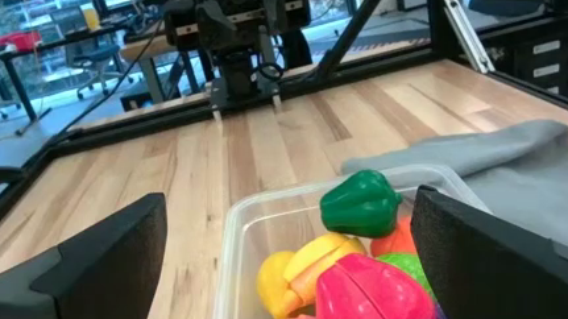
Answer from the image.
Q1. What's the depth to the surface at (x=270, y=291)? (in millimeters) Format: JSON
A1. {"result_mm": 291}

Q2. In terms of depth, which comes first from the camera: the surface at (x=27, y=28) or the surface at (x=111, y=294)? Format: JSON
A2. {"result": "surface at (x=111, y=294)"}

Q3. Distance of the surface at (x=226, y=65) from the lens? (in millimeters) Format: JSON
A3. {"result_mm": 712}

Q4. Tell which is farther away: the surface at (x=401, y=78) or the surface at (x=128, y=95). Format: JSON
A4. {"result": "surface at (x=128, y=95)"}

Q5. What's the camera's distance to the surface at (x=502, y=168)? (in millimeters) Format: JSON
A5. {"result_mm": 385}

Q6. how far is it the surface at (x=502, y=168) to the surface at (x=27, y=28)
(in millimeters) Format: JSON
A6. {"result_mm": 4920}

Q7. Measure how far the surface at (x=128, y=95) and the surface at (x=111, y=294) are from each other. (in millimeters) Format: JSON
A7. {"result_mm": 2862}

